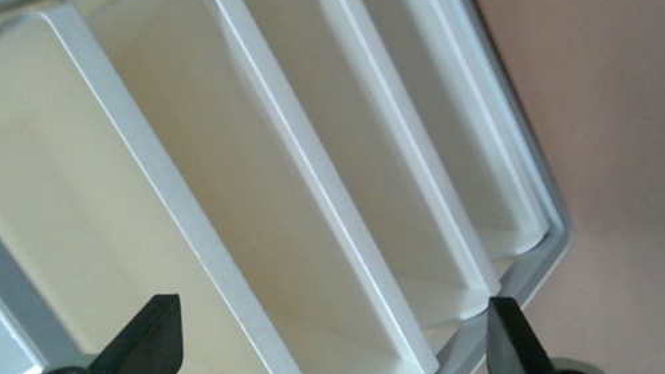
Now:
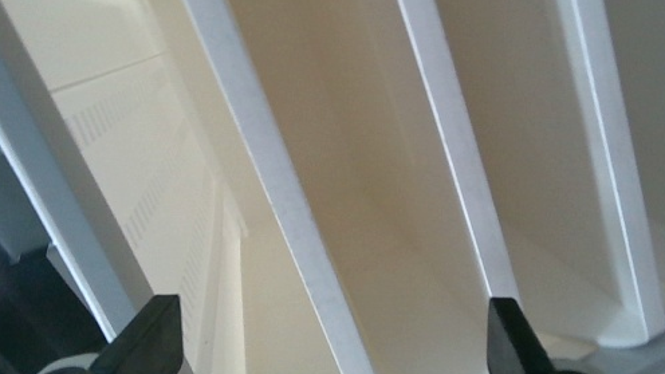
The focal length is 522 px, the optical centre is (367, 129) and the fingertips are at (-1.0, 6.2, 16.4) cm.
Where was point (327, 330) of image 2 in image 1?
[265, 357]
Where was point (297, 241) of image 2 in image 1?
[225, 285]
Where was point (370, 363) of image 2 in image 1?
out of view
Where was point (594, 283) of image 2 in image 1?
[447, 282]
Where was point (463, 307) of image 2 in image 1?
[357, 342]
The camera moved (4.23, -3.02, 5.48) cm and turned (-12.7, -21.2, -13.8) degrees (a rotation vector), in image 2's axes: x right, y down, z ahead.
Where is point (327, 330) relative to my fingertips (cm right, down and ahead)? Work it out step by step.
In image 1: (265, 357)
Lens distortion: small
Without the rotation = (265, 357) rotated by (12.7, 21.2, 13.8) degrees = (425, 221)
Shift in y = 221 - 330 = -109 px
Pixels from centre = 221 - 129 = 92 px
Depth = (focal length * move down - pixels from centre * move ahead) / shift = (522 * (-3.02) - 92 * 5.48) / (-109) = (-1576.44 - 504.16) / (-109) = -2080.6 / (-109) = 19.1 cm
Right of the camera = (x - centre x) * depth / focal length = (327 - 367) * 19.1 / 522 = -1.5 cm
Down from the camera = (y - centre y) * depth / focal length = (330 - 129) * 19.1 / 522 = 7.4 cm
Offset = (right, down, depth) - fingertips = (-1.5, 7.4, 19.1) - (-1.0, 6.2, 16.4) = (-0.5, 1.2, 2.7) cm
Is that point where the fingertips would close? no
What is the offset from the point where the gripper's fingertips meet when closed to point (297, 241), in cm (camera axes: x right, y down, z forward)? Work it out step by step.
In image 1: (225, 285)
Lens distortion: small
Without the rotation = (225, 285) rotated by (12.7, 21.2, 13.8) degrees = (405, 149)
Shift in x = 405 - 297 = 108 px
Pixels from centre = 405 - 367 = 38 px
Depth = (focal length * move right - pixels from centre * move ahead) / shift = (522 * 4.23 - 38 * 5.48) / 108 = (2208.06 - 208.24) / 108 = 1999.82 / 108 = 18.5 cm
Right of the camera = (x - centre x) * depth / focal length = (297 - 367) * 18.5 / 522 = -2.5 cm
Down from the camera = (y - centre y) * depth / focal length = (241 - 129) * 18.5 / 522 = 4.0 cm
Offset = (right, down, depth) - fingertips = (-2.5, 4.0, 18.5) - (-1.0, 6.2, 16.4) = (-1.5, -2.2, 2.1) cm
Is that point where the fingertips would close? no
